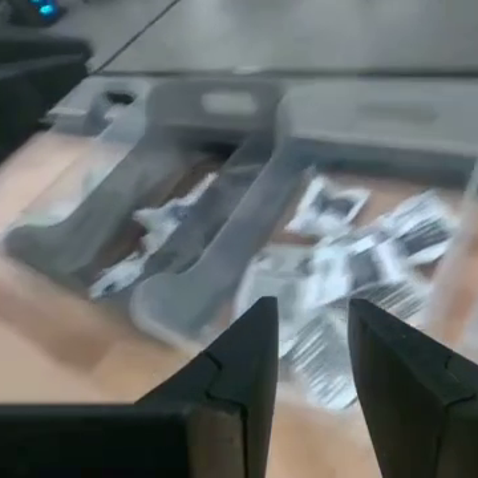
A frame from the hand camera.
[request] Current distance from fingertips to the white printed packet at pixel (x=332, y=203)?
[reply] ~21.1 cm
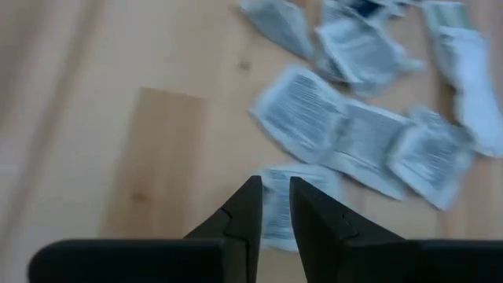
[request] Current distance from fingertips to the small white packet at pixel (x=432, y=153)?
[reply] ~9.7 cm
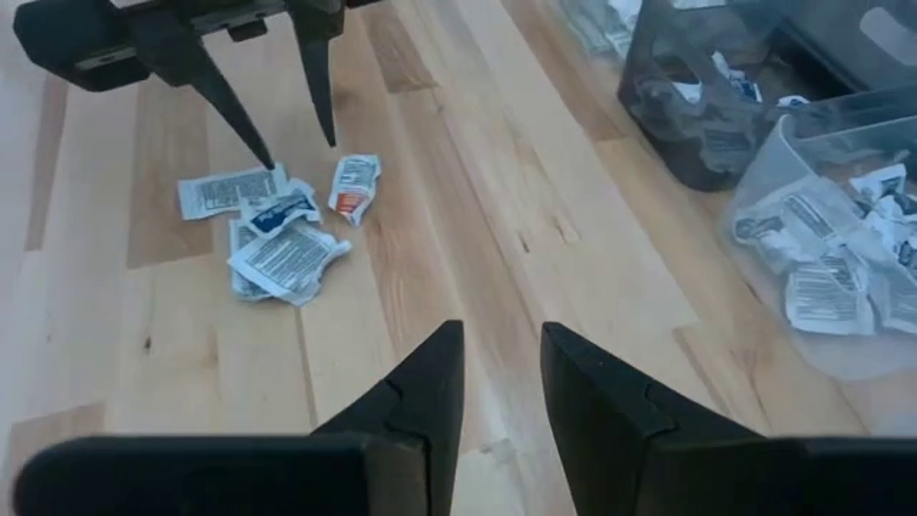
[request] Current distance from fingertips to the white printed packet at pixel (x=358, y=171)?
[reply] ~22.1 cm
